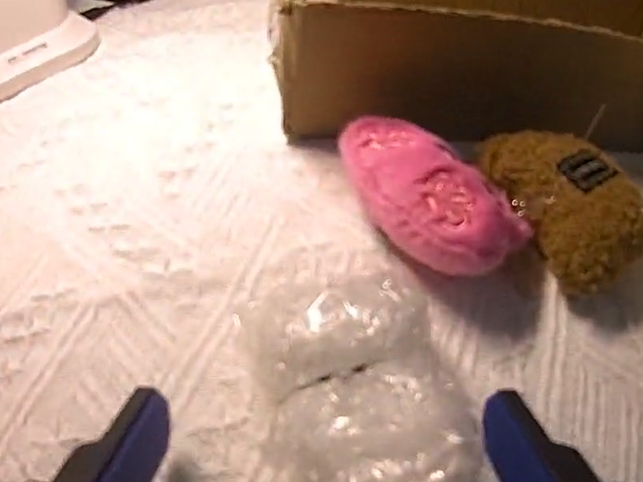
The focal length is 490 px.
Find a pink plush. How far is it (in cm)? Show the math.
Position in the image: (426, 203)
Edge pixels: (386, 237), (461, 158)
Span in the image = √((461 - 386)² + (237 - 158)²) = 109 px
Actual span ≈ 3.6 cm
Distance from the camera = focal length · actual span / span in the image = 490 · 3.6 / 109 = 16.2 cm
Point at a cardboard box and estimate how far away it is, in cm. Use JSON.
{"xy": [471, 71], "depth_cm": 17.9}
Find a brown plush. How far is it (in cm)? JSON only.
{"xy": [574, 210], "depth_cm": 15.3}
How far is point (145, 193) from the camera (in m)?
0.186
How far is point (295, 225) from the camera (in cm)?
18.0
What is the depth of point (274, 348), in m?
0.118
